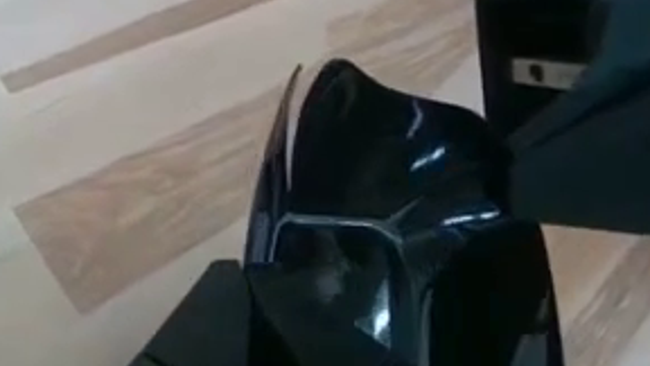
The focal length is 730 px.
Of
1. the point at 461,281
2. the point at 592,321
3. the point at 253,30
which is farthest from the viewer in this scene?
the point at 592,321

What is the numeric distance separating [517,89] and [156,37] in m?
0.160

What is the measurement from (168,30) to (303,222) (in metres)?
0.226

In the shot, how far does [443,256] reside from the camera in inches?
6.43

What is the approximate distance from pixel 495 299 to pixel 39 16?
0.737 feet

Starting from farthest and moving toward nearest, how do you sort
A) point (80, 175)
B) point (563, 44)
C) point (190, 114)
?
point (190, 114) → point (80, 175) → point (563, 44)

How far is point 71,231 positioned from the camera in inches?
10.36

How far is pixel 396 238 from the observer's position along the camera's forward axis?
0.155m

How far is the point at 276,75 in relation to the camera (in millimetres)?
367

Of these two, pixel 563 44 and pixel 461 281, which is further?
pixel 563 44

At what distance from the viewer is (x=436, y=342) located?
0.515ft

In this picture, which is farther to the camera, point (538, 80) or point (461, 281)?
point (538, 80)

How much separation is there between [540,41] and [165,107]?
0.151 metres

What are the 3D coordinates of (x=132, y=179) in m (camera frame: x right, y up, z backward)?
(-0.078, 0.001, -0.290)

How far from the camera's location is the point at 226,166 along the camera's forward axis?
12.66 inches

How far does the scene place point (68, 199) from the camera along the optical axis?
26.9 cm

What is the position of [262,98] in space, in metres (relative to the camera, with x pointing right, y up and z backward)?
(-0.031, 0.041, -0.354)

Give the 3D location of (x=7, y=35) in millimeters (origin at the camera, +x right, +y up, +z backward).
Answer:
(-131, 62, -286)

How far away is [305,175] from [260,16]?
0.254 meters

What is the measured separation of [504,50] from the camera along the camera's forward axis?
0.874ft

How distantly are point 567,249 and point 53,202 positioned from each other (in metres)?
0.285

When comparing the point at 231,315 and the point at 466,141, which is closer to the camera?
the point at 231,315

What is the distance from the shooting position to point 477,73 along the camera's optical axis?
0.465 m
